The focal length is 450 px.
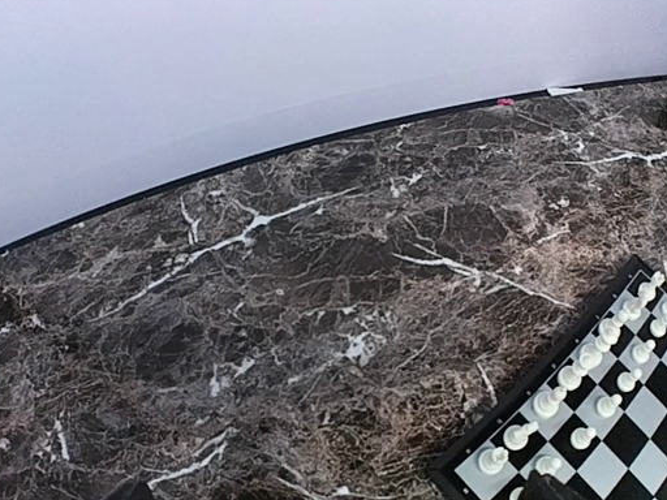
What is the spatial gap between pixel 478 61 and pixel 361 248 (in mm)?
302

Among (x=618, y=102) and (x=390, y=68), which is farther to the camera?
(x=618, y=102)

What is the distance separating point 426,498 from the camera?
271 millimetres

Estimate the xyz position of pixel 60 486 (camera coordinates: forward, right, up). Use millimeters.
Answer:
(281, -223, -190)

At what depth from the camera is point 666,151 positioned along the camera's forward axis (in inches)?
18.29

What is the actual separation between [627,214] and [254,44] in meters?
0.42

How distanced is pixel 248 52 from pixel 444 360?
34.1cm

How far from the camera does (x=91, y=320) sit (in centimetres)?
37.4

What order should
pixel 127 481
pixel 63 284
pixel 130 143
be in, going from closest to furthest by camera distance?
pixel 127 481, pixel 63 284, pixel 130 143

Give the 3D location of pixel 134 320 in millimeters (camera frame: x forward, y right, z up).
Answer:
(371, -178, -62)

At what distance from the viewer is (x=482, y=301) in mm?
360

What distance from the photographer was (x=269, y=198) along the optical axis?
0.45m

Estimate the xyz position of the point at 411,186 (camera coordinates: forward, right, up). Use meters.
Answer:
(0.442, 0.078, 0.063)

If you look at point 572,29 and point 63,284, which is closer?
point 63,284

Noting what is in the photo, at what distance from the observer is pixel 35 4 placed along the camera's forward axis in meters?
0.30

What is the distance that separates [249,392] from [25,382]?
22.6 centimetres

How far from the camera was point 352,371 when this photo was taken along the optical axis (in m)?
0.33

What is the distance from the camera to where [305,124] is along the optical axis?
1.664 feet

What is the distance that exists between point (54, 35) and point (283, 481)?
1.400 ft

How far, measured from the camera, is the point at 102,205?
48.6 cm

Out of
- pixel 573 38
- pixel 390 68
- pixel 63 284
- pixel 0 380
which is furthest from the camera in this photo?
pixel 573 38

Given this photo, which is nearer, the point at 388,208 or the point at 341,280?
the point at 341,280

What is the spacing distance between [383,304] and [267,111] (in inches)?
10.04
